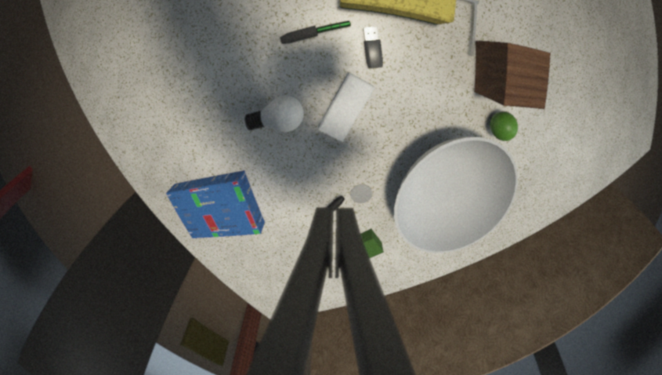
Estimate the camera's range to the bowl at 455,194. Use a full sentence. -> The distance between the camera and the bowl at 455,194 comes out to 26.9 centimetres.
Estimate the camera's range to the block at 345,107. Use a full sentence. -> The distance between the camera and the block at 345,107 comes out to 20.5 centimetres.
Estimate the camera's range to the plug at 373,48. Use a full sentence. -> The distance between the camera and the plug at 373,48 comes out to 18.5 centimetres.
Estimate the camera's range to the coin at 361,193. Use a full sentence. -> The distance between the camera and the coin at 361,193 comes out to 27.3 centimetres.
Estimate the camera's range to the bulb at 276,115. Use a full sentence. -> The distance between the camera and the bulb at 276,115 comes out to 19.6 centimetres.
